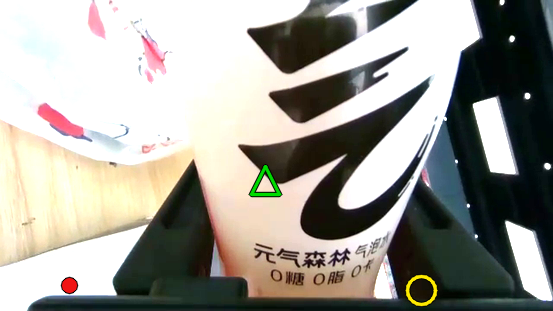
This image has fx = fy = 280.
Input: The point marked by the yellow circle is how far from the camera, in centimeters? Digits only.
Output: 7.5
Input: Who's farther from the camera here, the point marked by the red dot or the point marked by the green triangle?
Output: point marked by the red dot
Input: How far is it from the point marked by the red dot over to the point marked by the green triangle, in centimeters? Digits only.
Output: 9.4
